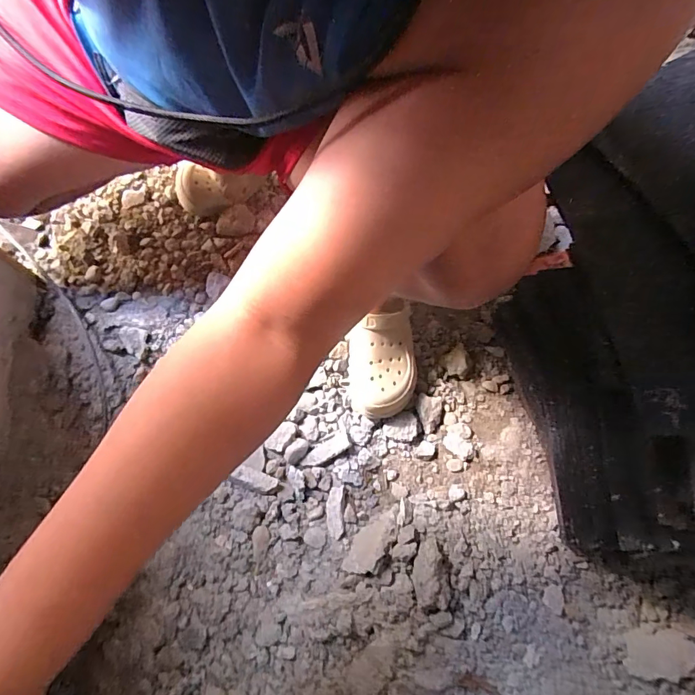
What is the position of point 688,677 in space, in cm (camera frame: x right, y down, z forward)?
(42.0, 40.7, 51.6)

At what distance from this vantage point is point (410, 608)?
588 millimetres

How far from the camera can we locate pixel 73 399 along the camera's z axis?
2.096ft

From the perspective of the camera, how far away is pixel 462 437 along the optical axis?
68.9 cm

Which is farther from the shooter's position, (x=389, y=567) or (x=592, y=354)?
(x=389, y=567)

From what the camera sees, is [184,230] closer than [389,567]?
No

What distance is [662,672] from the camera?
1.720 ft

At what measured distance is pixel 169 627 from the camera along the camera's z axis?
567mm

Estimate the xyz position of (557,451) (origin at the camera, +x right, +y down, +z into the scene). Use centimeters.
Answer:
(25.7, 12.7, 51.2)

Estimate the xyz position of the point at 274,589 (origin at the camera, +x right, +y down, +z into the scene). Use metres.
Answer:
(-0.105, 0.351, 0.607)

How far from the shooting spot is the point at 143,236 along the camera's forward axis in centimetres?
73.3

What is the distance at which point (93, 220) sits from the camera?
2.386 ft

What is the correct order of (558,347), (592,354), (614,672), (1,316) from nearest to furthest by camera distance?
(592,354) → (558,347) → (614,672) → (1,316)

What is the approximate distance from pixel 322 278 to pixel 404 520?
1.630 ft

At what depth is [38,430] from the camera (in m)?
0.61

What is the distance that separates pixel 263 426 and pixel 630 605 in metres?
0.61

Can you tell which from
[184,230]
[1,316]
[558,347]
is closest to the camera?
[558,347]

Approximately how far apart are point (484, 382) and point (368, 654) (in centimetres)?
44.5

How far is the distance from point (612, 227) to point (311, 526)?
1.830ft

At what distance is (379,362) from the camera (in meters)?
0.67

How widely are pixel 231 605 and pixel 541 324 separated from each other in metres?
0.56

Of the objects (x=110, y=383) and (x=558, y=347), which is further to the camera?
(x=110, y=383)

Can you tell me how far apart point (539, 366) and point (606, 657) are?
1.306 feet
